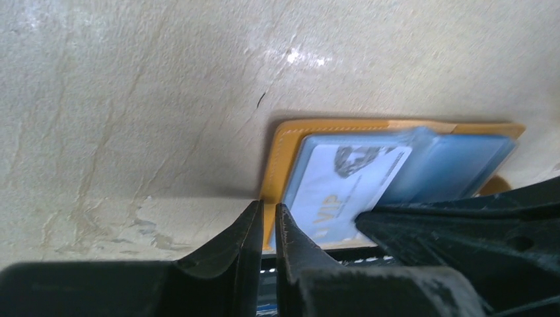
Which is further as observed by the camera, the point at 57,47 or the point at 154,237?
the point at 154,237

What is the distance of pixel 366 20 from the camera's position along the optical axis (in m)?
0.105

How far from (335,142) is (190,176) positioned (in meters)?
0.069

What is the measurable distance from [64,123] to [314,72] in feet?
0.308

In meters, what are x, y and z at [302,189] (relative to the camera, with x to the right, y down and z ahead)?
(0.009, 0.015, 0.147)

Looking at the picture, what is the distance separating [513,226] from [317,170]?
3.80 inches

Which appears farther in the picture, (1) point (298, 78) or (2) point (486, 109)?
(2) point (486, 109)

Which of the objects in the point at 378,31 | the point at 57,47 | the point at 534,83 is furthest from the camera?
the point at 534,83

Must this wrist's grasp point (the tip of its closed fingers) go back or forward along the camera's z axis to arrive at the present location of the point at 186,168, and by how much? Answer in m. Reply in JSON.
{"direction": "back", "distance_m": 0.020}

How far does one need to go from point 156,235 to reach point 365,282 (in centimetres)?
14.9

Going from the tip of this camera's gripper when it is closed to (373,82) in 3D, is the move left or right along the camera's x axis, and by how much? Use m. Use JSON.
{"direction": "right", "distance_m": 0.047}

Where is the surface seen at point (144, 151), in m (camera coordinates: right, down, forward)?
(-0.058, -0.004, 0.117)

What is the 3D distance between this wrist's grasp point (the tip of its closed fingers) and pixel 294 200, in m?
0.014

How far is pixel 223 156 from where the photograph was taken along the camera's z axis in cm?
13.0

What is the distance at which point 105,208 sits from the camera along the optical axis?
13.2cm

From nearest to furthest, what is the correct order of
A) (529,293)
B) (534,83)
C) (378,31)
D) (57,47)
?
(57,47), (378,31), (529,293), (534,83)

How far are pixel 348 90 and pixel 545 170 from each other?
0.711ft

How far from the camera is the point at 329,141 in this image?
5.12 inches

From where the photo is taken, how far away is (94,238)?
14.3cm

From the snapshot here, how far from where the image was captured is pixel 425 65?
0.126 meters

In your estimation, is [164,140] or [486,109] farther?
[486,109]

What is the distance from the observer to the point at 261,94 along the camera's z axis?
0.114 meters

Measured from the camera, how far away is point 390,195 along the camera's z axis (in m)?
0.172

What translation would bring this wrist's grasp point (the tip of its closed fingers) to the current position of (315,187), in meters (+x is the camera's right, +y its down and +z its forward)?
(0.024, -0.010, 0.000)

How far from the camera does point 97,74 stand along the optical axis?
9.2 cm

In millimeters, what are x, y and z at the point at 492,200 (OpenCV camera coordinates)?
(112, 21, 151)

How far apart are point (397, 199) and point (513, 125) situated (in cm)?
8.4
